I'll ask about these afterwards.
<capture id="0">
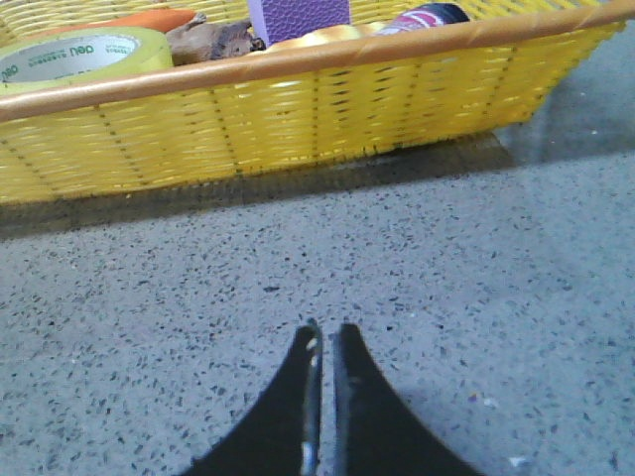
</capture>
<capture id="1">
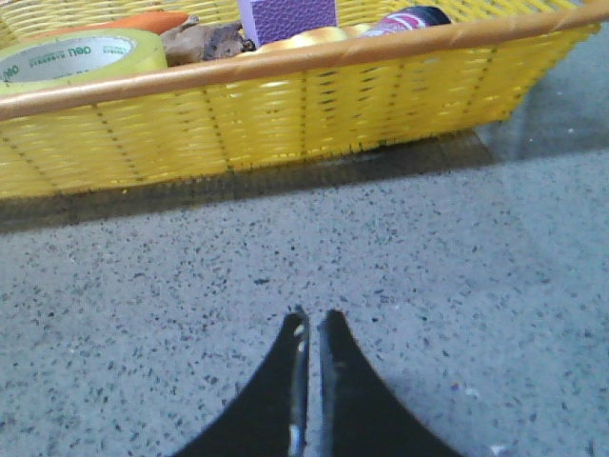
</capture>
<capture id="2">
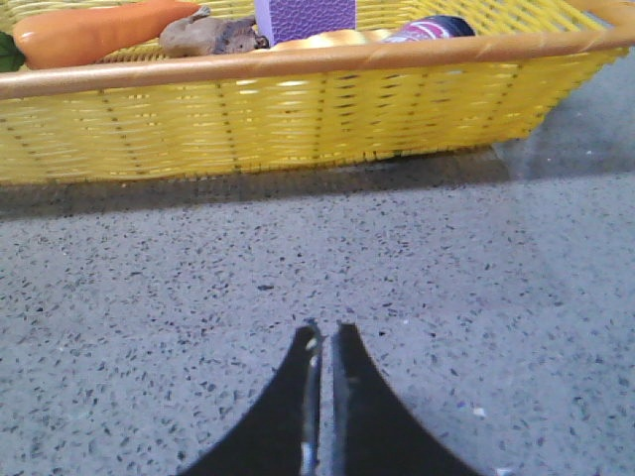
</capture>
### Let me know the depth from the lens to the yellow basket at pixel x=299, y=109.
20.9 cm

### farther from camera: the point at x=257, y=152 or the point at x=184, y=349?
the point at x=257, y=152

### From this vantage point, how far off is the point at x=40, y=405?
15.4 cm

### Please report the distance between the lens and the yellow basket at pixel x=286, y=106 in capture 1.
20.9 cm

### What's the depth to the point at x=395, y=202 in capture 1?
22.8 cm

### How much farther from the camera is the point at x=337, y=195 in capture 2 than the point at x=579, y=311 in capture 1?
7.7 cm

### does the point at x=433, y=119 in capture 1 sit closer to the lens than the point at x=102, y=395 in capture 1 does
nope

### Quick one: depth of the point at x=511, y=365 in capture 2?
16.1 cm

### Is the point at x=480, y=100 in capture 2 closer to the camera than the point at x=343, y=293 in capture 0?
nope

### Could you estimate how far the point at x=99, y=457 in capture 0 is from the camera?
14.5 cm

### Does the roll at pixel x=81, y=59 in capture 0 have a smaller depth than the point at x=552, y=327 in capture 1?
nope

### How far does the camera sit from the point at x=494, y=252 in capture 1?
19.3 cm

